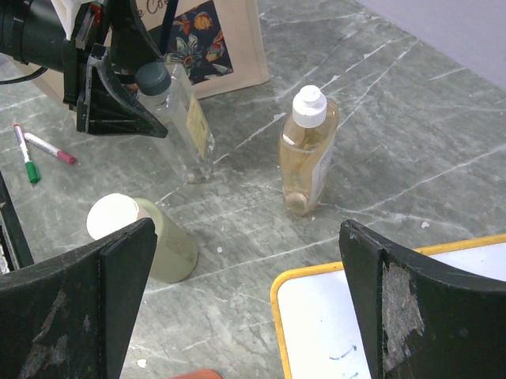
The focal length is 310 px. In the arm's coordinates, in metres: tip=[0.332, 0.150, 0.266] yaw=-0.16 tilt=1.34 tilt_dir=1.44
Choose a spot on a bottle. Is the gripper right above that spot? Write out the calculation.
Bottle: at (308, 134)
Where the gripper would land: (282, 294)
Error right in the picture ~ 0.036 m
Error up in the picture ~ 0.120 m
Picture right, in the arm's axes = (cos(yaw), sin(yaw)) = (cos(-0.16), sin(-0.16)) = (0.987, -0.159)
Picture up, in the arm's axes = (-sin(yaw), cos(yaw)) = (0.159, 0.987)
Move = error right * picture right + error up * picture up = 0.036 * (0.987, -0.159) + 0.120 * (0.159, 0.987) = (0.055, 0.113) m
Target = tip + move = (0.332, 0.150) + (0.055, 0.113) = (0.387, 0.263) m
Length of the move = sqrt(0.055**2 + 0.113**2) = 0.126 m
Lined up (within 0.02 m)? 0.126 >= 0.02, so no
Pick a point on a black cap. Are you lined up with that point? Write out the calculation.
Black cap: at (152, 76)
Where the gripper would land: (282, 294)
Error right in the picture ~ -0.116 m
Error up in the picture ~ 0.188 m
Picture right, in the arm's axes = (cos(yaw), sin(yaw)) = (cos(-0.16), sin(-0.16)) = (0.987, -0.159)
Picture up, in the arm's axes = (-sin(yaw), cos(yaw)) = (0.159, 0.987)
Move = error right * picture right + error up * picture up = -0.116 * (0.987, -0.159) + 0.188 * (0.159, 0.987) = (-0.085, 0.204) m
Target = tip + move = (0.332, 0.150) + (-0.085, 0.204) = (0.247, 0.354) m
Length of the move = sqrt((-0.085)**2 + 0.204**2) = 0.221 m
Lined up (within 0.02 m)? 0.221 >= 0.02, so no
